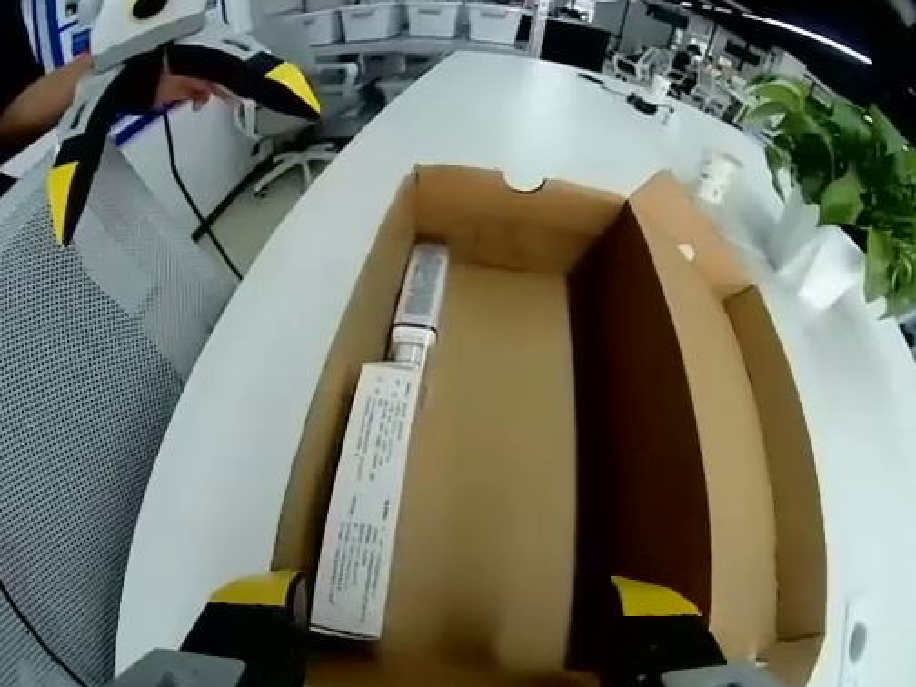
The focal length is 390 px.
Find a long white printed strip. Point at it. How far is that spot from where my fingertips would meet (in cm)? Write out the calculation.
Where the fingertips would meet: at (485, 558), depth: about 12.8 cm
Long white printed strip: at (368, 498), depth: about 14.1 cm
Forward = object depth - fingertip depth = 14.1 - 12.8 = 1.3 cm
Right of the fingertips: about -4.4 cm
Down from the fingertips: about -1.8 cm
Distance = sqrt(forward^2 + right^2 + down^2) = sqrt(1.3^2 + (-4.4)^2 + (-1.8)^2) = 4.9 cm
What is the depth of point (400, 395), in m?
0.16
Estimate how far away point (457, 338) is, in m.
0.26
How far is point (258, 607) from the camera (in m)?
0.08
